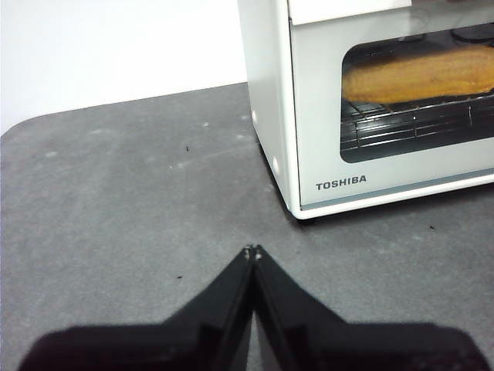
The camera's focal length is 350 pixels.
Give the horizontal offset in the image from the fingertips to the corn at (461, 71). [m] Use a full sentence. Centering the tool tip on the corn at (461, 71) calls for a sideways translation of 0.149 m right.
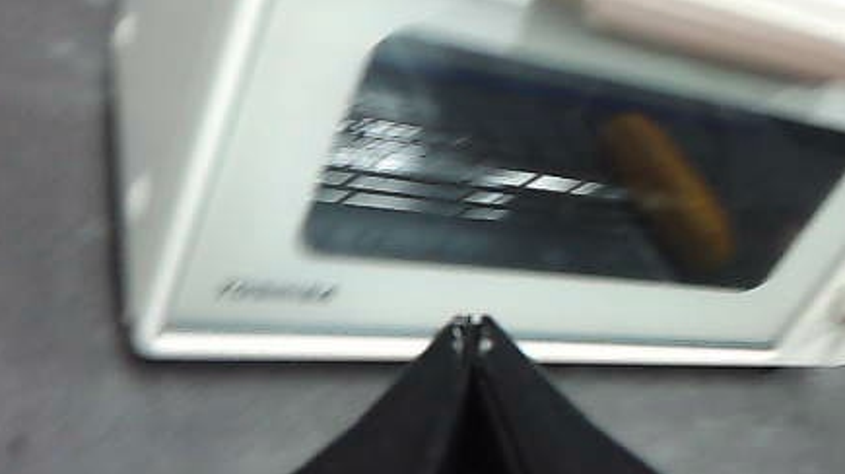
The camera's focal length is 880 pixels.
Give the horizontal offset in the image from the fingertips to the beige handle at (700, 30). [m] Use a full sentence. Centering the tool tip on the beige handle at (700, 30) calls for a sideways translation of 0.066 m right.
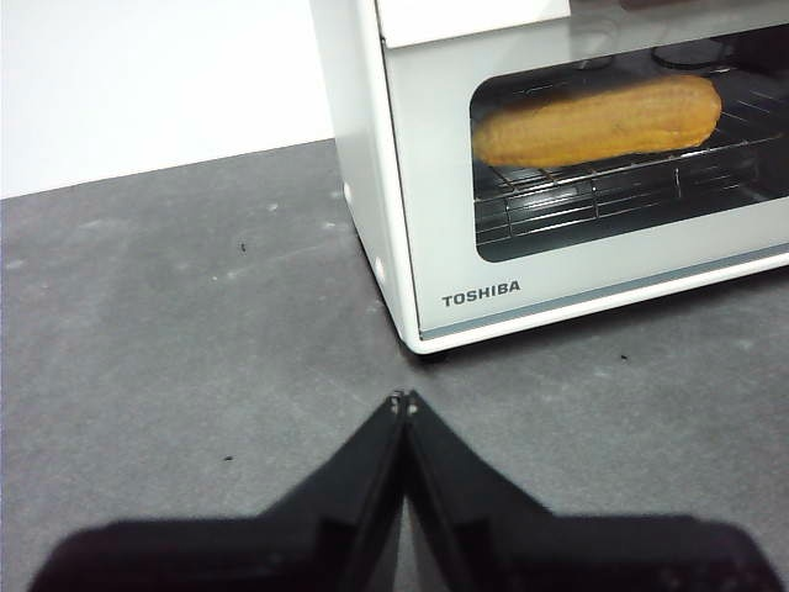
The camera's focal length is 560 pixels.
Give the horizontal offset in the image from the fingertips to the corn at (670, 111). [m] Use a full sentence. Centering the tool tip on the corn at (670, 111) calls for a sideways translation of 0.129 m right.
